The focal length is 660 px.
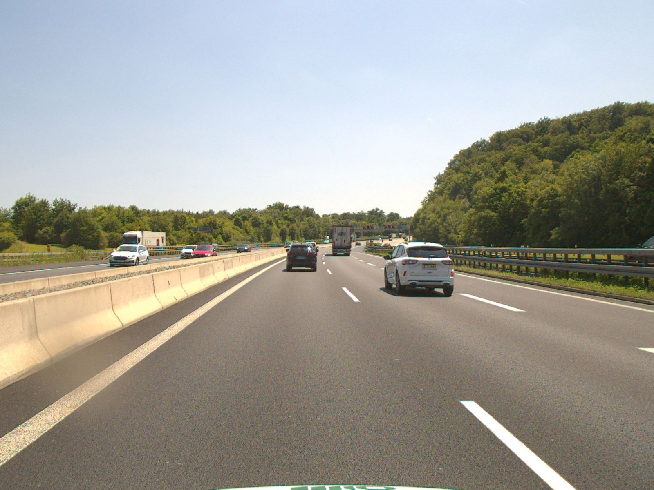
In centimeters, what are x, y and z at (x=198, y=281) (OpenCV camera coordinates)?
(-419, 115, 2131)

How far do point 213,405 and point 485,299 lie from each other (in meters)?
14.6

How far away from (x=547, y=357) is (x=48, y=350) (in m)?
6.66

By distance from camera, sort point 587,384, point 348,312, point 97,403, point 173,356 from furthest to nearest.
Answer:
point 348,312 → point 173,356 → point 587,384 → point 97,403

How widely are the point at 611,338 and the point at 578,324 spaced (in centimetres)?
215

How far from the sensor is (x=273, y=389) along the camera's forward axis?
7078 millimetres

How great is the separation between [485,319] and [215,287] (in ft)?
38.6

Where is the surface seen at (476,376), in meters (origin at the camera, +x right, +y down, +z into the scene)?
(1.77, 1.49, 7.90)

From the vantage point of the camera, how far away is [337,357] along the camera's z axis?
9156 millimetres

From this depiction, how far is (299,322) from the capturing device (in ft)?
43.5

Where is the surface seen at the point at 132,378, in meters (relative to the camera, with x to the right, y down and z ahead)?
(-2.20, 1.44, 7.43)

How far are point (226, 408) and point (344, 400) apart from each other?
3.87ft

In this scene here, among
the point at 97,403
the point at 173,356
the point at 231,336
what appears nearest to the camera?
the point at 97,403

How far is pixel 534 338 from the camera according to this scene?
11.4 m

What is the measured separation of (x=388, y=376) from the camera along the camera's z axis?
7.85 meters

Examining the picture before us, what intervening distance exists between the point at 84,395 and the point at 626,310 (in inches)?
569

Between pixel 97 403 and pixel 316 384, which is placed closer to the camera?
pixel 97 403

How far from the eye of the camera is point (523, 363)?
8806 millimetres

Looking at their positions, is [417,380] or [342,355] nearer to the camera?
[417,380]

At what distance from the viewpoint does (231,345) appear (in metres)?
10.1

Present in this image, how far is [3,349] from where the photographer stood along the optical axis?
7.19m

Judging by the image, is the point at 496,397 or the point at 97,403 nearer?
the point at 97,403

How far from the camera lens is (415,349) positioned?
993 cm
